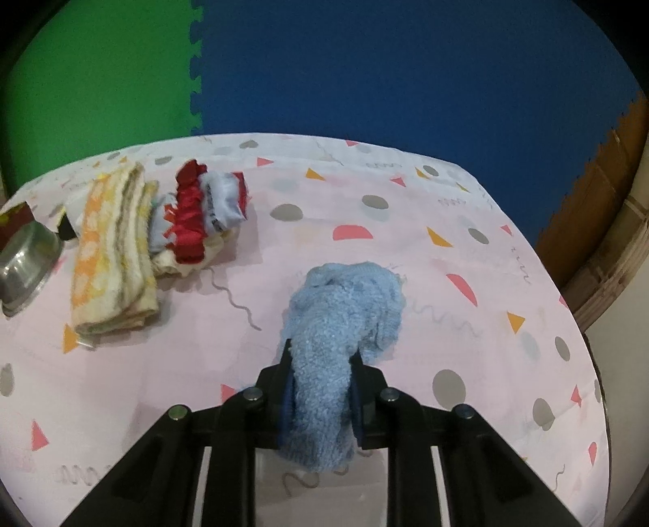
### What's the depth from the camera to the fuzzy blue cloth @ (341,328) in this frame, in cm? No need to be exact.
10 centimetres

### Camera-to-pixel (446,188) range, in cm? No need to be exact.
35 centimetres

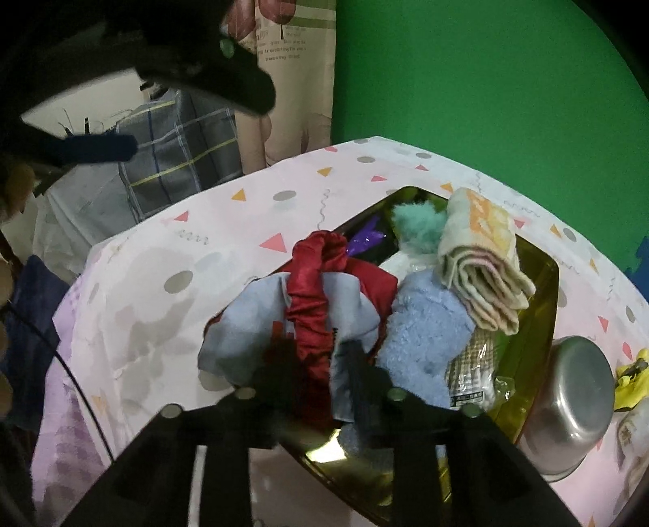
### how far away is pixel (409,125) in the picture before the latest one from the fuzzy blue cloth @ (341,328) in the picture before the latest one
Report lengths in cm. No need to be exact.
46 centimetres

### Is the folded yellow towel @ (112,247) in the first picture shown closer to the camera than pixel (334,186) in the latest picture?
yes

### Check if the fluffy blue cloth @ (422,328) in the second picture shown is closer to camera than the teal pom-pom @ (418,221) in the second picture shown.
yes

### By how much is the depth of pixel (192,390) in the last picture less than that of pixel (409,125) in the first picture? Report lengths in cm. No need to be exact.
24 centimetres

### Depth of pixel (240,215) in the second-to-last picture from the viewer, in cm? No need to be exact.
16 centimetres

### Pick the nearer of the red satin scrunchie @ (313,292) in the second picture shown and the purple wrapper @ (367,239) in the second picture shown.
the red satin scrunchie

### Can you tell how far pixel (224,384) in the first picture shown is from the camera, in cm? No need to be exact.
13 centimetres

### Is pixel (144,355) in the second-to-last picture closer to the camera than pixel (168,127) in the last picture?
yes

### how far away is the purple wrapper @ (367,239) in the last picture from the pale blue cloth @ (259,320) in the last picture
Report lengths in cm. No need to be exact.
12 centimetres

